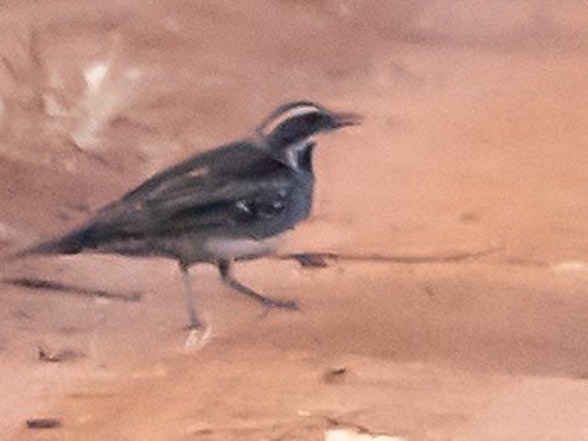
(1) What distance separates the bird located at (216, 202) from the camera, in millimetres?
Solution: 928 mm, roughly.
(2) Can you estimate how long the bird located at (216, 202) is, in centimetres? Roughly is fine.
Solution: Around 20 cm, longest side.
